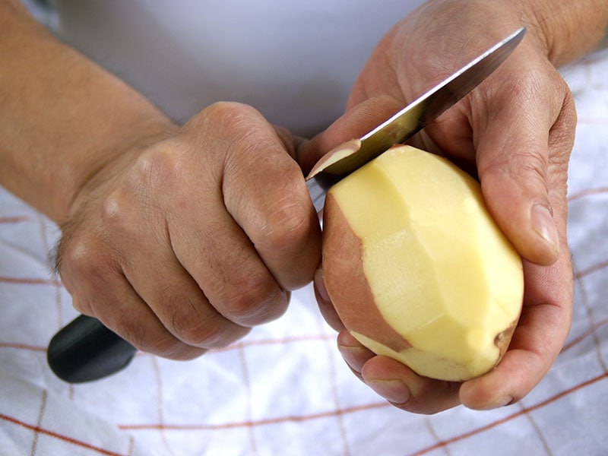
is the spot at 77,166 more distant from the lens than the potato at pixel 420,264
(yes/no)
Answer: yes
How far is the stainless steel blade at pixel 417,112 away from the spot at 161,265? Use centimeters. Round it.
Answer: 11 centimeters
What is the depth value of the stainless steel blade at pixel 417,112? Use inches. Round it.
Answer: I'd say 12 inches.
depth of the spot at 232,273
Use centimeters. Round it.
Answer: Roughly 33 centimeters.
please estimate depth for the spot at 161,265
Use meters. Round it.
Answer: The camera is 0.34 meters from the spot at 161,265.
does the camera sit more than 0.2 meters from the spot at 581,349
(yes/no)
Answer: yes
